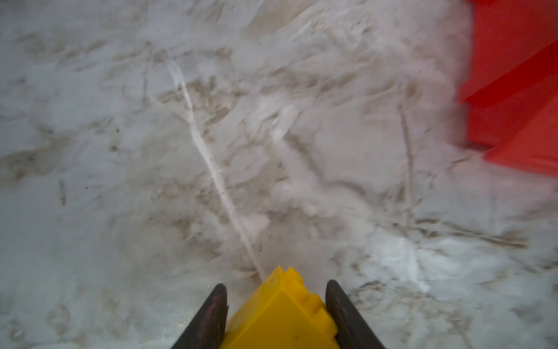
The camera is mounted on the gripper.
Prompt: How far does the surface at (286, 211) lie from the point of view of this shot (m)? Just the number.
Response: 0.134

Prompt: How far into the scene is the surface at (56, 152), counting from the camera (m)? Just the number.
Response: 0.137

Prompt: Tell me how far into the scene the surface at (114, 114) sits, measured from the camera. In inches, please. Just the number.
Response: 5.6

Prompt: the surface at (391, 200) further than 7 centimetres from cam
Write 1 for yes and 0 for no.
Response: 1

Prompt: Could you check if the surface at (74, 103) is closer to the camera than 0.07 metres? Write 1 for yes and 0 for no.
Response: 0

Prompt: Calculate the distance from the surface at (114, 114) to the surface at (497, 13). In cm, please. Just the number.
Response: 28.9

